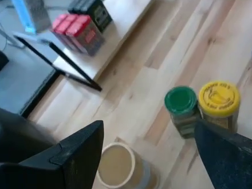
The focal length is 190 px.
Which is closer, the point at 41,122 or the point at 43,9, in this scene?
the point at 43,9

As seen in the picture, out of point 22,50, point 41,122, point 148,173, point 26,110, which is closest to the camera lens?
point 148,173

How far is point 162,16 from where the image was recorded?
0.53 meters

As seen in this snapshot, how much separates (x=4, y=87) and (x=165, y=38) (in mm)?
2691

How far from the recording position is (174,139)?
13.31 inches

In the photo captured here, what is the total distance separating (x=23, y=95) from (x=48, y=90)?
1.91m

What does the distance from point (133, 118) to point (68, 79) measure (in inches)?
10.89

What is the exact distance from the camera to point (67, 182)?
0.202 feet

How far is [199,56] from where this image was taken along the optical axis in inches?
16.04

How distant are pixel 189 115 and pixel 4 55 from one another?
3.34 m

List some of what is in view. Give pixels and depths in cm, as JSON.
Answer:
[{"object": "tan-lidded jar", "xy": [117, 165], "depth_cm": 24.8}, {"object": "yellow-lidded jar", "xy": [219, 102], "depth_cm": 22.7}, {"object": "green-lidded jar", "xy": [181, 107], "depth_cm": 24.8}]

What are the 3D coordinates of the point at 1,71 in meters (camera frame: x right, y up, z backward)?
(-1.899, 0.353, -2.838)

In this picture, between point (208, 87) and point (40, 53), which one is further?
point (40, 53)

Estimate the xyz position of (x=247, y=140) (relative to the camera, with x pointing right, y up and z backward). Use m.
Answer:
(0.049, -0.019, -0.074)

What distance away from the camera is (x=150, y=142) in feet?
1.17

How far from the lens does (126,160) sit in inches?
9.61

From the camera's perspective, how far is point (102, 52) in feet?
1.62

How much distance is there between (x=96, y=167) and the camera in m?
0.09
